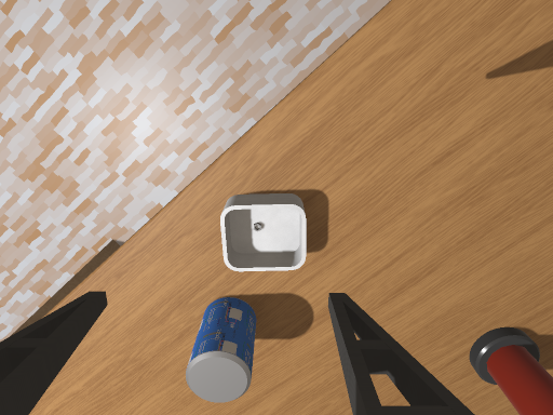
The picture puts the tray at <271, 237> at a depth of four hundred forty-two millimetres.
The estimated depth of point <339, 96> from the camera is three hundred eighty-eight millimetres.
The camera is separated from the can at <223, 351> by three hundred seventy-six millimetres.
